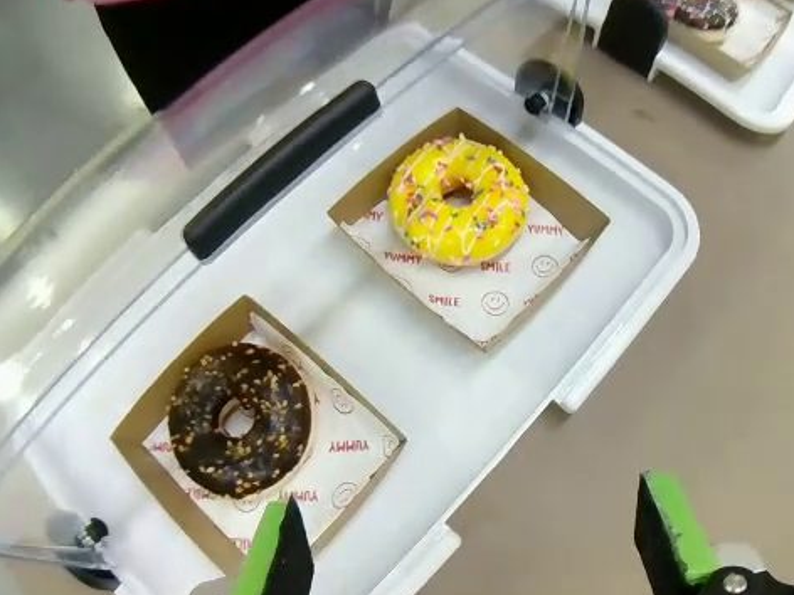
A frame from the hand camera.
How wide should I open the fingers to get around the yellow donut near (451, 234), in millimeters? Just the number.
90

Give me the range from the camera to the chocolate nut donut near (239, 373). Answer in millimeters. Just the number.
347

